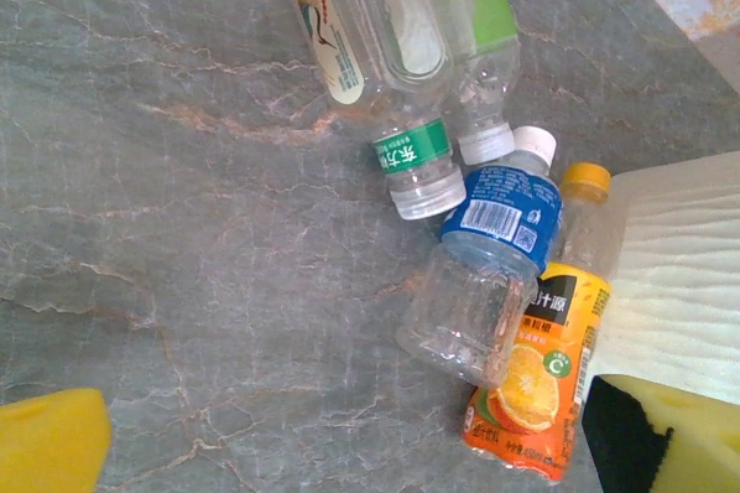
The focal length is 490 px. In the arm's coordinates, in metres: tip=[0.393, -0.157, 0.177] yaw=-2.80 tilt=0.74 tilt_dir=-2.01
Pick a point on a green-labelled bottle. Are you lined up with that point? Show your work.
Green-labelled bottle: at (416, 151)
Where the gripper would land, going straight down: (164, 310)
Error right in the image ≈ 0.117 m
Error up in the image ≈ 0.078 m
Image right, in the arm's axes = (cos(yaw), sin(yaw)) = (cos(-2.80), sin(-2.80)) = (-0.942, -0.335)
Image up, in the arm's axes = (-sin(yaw), cos(yaw)) = (0.335, -0.942)
Move = error right × image right + error up × image up = 0.117 × (-0.942, -0.335) + 0.078 × (0.335, -0.942) = (-0.084, -0.113) m
Goal = tip + move = (0.393, -0.157) + (-0.084, -0.113) = (0.309, -0.270) m
Distance to move = √((-0.084)² + (-0.113)²) = 0.141 m
Lined up (within 0.02 m)? 0.141 ≥ 0.02, so no
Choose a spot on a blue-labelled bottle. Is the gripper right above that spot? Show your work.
Blue-labelled bottle: at (486, 268)
Where the gripper would land, going straight down: (164, 310)
Error right in the image ≈ 0.155 m
Error up in the image ≈ 0.016 m
Image right, in the arm's axes = (cos(yaw), sin(yaw)) = (cos(-2.80), sin(-2.80)) = (-0.942, -0.335)
Image up, in the arm's axes = (-sin(yaw), cos(yaw)) = (0.335, -0.942)
Move = error right × image right + error up × image up = 0.155 × (-0.942, -0.335) + 0.016 × (0.335, -0.942) = (-0.141, -0.067) m
Goal = tip + move = (0.393, -0.157) + (-0.141, -0.067) = (0.252, -0.224) m
Distance to move = √((-0.141)² + (-0.067)²) = 0.156 m
Lined up (within 0.02 m)? 0.156 ≥ 0.02, so no
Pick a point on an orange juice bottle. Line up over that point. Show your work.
Orange juice bottle: at (541, 379)
Where the gripper would land, going straight down: (164, 310)
Error right in the image ≈ 0.200 m
Error up in the image ≈ -0.051 m
Image right, in the arm's axes = (cos(yaw), sin(yaw)) = (cos(-2.80), sin(-2.80)) = (-0.942, -0.335)
Image up, in the arm's axes = (-sin(yaw), cos(yaw)) = (0.335, -0.942)
Move = error right × image right + error up × image up = 0.200 × (-0.942, -0.335) + (-0.051) × (0.335, -0.942) = (-0.205, -0.019) m
Goal = tip + move = (0.393, -0.157) + (-0.205, -0.019) = (0.188, -0.176) m
Distance to move = √((-0.205)² + (-0.019)²) = 0.206 m
Lined up before moving (within 0.02 m)? 0.206 ≥ 0.02, so no
